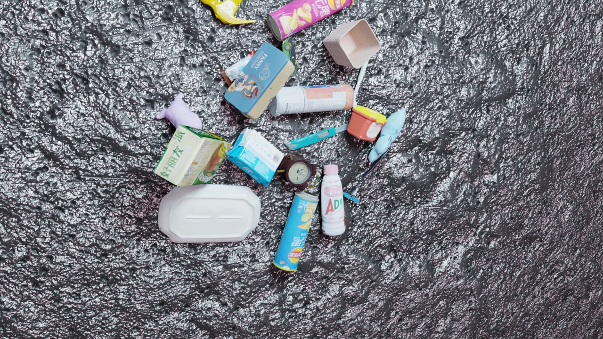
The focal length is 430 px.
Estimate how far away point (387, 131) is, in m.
1.19
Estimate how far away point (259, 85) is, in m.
0.99
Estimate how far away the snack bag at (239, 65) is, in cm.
103.8
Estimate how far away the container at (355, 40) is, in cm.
108.3
